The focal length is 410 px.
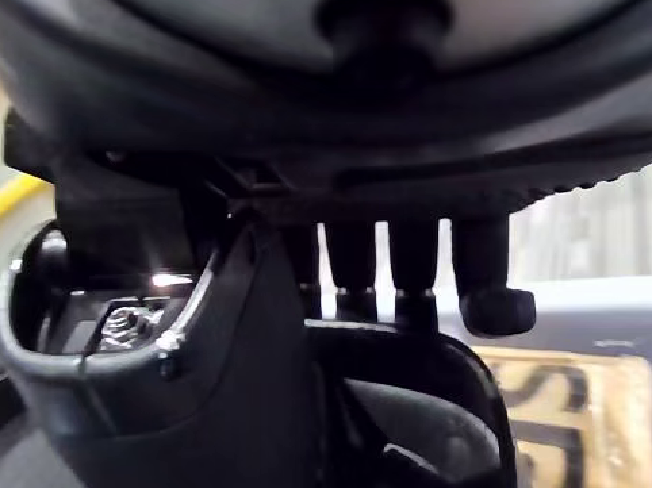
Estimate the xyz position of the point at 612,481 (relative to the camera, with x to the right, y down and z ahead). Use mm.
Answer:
(90, 74, 116)

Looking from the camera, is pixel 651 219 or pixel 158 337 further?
pixel 651 219

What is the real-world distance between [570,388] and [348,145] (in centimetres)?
13.9

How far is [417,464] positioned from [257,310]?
49 mm

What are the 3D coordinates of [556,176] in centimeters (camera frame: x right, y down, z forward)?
(3.7, -1.1, 6.4)

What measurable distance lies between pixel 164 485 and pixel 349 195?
0.176 ft

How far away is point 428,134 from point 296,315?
0.131 feet

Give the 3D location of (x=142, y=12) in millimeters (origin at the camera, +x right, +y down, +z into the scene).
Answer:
(-20, -25, 47)

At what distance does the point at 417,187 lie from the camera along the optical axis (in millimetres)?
69

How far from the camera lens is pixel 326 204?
0.251 ft

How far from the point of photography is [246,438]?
0.199 ft

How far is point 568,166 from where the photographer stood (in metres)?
0.062

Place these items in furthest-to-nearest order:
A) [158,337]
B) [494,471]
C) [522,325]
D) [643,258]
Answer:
[643,258] > [522,325] > [494,471] > [158,337]

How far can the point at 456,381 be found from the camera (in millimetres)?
89

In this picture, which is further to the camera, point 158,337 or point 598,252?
point 598,252

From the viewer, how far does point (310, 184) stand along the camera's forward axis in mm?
66

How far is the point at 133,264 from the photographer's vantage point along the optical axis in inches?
2.42

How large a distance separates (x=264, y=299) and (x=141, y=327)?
0.065 feet

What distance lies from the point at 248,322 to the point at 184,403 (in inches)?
0.58

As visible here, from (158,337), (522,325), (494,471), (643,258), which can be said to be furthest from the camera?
(643,258)

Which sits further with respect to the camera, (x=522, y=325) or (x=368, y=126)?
(x=522, y=325)

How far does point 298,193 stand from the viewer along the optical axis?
0.073 meters

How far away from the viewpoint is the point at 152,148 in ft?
0.188
